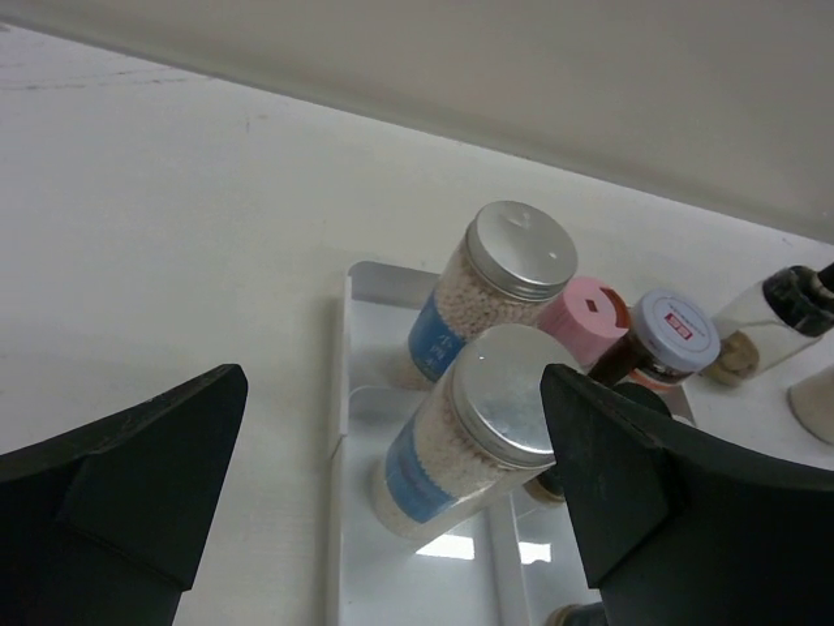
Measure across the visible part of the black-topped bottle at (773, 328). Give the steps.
True size ≈ 6.5 cm
Opposite edges: (750, 287), (789, 356)
Apparent size = √((789 − 750)² + (356 − 287)²) = 79 px
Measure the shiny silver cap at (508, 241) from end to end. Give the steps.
True size ≈ 5.5 cm
Opposite edges: (475, 218), (566, 282)
Apparent size = √((566 − 475)² + (282 − 218)²) = 111 px
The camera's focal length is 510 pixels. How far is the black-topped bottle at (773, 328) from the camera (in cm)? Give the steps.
Depth = focal length × true size / apparent size = 510 × 6.5 / 79 = 42.0 cm
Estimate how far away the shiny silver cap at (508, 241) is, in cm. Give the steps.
Depth = focal length × true size / apparent size = 510 × 5.5 / 111 = 25.3 cm
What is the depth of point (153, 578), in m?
0.098
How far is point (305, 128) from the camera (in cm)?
50.1
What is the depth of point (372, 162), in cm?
50.0
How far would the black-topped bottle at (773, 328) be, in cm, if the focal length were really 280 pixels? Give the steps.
Depth = focal length × true size / apparent size = 280 × 6.5 / 79 = 23.0 cm
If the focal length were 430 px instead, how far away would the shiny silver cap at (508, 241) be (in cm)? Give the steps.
Depth = focal length × true size / apparent size = 430 × 5.5 / 111 = 21.3 cm
